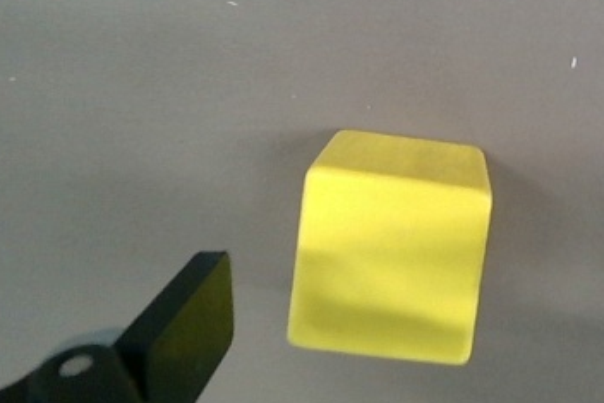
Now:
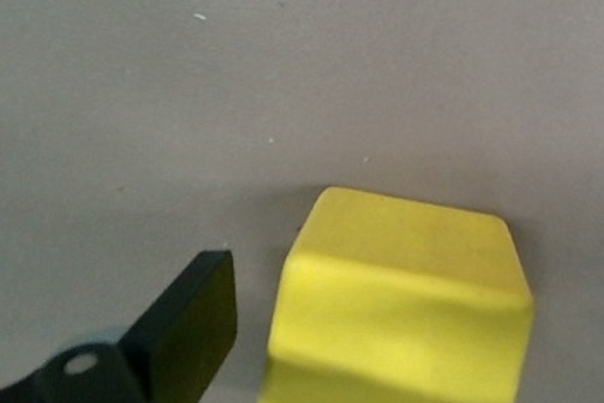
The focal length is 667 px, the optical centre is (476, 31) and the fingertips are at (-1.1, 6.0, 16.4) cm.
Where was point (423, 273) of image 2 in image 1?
[407, 177]
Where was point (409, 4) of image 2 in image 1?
out of view
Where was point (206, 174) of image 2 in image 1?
[245, 125]
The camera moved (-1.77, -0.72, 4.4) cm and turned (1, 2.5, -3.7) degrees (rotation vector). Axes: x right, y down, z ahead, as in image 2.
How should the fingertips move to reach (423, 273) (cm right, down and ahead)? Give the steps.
Match in image 1: (407, 177)
Lens distortion: small
Without the rotation = (407, 177) rotated by (-1, -2.5, 3.7) degrees = (367, 184)
Disparity in y = 184 - 273 = -89 px
Pixels from centre = 184 - 31 = 153 px
Depth = (focal length * move down - pixels from centre * move ahead) / disparity = (667 * (-0.72) - 153 * 4.4) / (-89) = (-480.24 - 673.2) / (-89) = -1153.44 / (-89) = 13.0 cm
Right of the camera = (x - centre x) * depth / focal length = (423 - 476) * 13.0 / 667 = -1.0 cm
Down from the camera = (y - centre y) * depth / focal length = (273 - 31) * 13.0 / 667 = 4.7 cm
Offset = (right, down, depth) - fingertips = (-1.0, 4.7, 13.0) - (-1.1, 6.0, 16.4) = (0.1, -1.3, -3.4) cm
Is that point where the fingertips would close? maybe
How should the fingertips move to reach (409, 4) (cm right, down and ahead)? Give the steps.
Match in image 1: out of view, so can't triangulate
Depth ~ 16.8 cm
Right of the camera = (x - centre x) * depth / focal length = (409 - 476) * 16.8 / 667 = -1.7 cm
Down from the camera = (y - centre y) * depth / focal length = (4 - 31) * 16.8 / 667 = -0.7 cm
Offset = (right, down, depth) - fingertips = (-1.7, -0.7, 16.8) - (-1.1, 6.0, 16.4) = (-0.6, -6.7, 0.4) cm
Is that point where the fingertips would close? no
